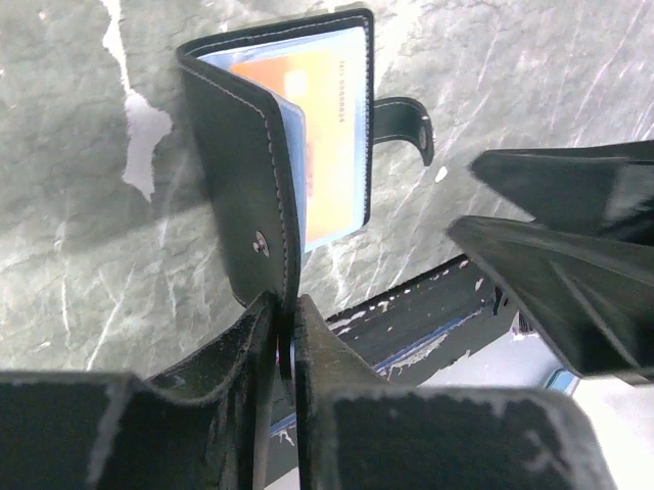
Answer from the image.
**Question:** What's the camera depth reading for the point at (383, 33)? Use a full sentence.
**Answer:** Along the camera's viewing axis, the point at (383, 33) is 19.6 centimeters out.

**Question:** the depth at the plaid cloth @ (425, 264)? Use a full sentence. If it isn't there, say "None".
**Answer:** None

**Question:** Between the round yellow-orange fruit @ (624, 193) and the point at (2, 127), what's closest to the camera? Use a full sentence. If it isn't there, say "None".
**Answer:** None

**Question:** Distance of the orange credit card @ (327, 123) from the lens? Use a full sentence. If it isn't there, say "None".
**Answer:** The depth at the orange credit card @ (327, 123) is 18.3 centimeters.

